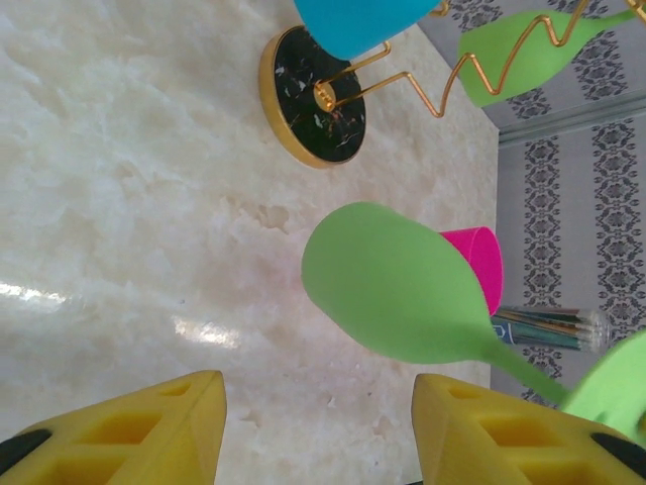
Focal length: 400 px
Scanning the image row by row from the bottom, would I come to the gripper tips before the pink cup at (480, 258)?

Yes

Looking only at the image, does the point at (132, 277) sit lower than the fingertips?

No

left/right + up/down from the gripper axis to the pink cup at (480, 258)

Right 161 millimetres, down 112 millimetres

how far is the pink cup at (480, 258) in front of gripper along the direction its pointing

Approx. 280 millimetres

